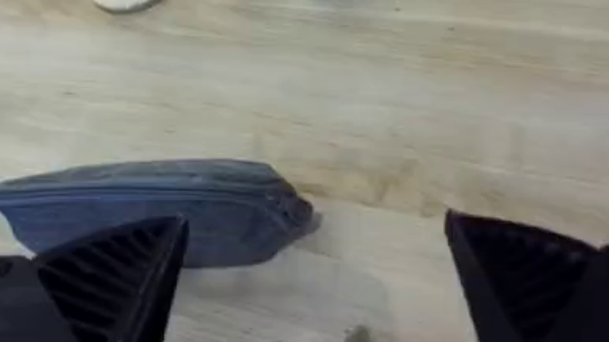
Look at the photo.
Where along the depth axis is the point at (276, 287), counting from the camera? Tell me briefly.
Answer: The point at (276, 287) lies at roughly 17.1 in from the camera.
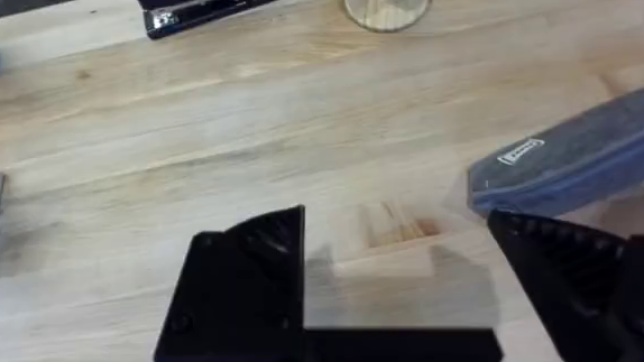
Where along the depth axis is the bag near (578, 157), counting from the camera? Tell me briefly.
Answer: The bag near (578, 157) lies at roughly 13.2 in from the camera.
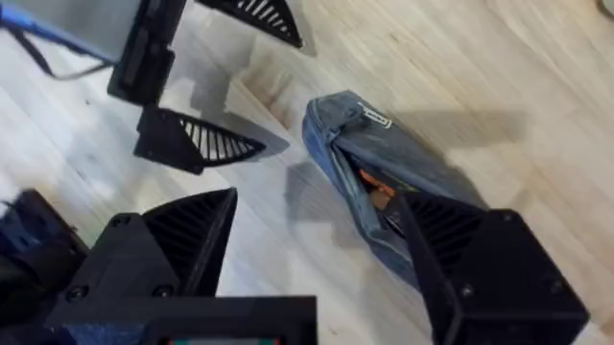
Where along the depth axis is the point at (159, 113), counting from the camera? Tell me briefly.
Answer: The point at (159, 113) lies at roughly 10.4 in from the camera.
